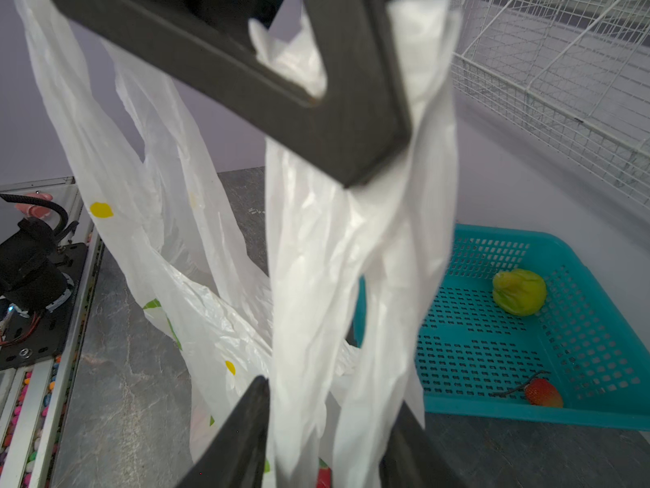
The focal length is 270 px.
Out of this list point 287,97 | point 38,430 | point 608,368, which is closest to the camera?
point 287,97

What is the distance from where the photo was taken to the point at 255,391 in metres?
0.080

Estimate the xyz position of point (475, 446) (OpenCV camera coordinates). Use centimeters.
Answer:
(18.8, 23.8, 35.7)

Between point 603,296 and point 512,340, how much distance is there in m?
0.130

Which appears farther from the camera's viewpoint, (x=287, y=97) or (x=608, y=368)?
(x=608, y=368)

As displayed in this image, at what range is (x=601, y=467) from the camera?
35.6 centimetres

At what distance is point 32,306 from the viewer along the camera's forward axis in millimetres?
390

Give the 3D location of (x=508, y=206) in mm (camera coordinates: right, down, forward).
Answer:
(353, -69, 532)

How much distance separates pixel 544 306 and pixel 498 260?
0.093 meters

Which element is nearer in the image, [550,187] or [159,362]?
[159,362]

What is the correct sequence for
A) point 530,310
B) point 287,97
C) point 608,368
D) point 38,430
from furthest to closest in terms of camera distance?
point 530,310 > point 608,368 > point 38,430 > point 287,97

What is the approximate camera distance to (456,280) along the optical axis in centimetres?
51.1

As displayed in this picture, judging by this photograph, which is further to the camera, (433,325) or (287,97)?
(433,325)

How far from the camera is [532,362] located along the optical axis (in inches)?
16.87

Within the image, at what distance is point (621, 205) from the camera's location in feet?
1.260

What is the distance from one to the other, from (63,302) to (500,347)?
682 mm

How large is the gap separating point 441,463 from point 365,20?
0.081 m

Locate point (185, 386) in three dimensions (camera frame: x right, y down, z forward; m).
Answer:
(-0.187, 0.178, 0.369)

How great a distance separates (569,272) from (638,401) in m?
0.167

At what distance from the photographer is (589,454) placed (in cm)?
36.3

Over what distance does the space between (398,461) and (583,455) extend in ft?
1.563

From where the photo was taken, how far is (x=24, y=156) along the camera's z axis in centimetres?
55.0

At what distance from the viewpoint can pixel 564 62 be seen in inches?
15.65
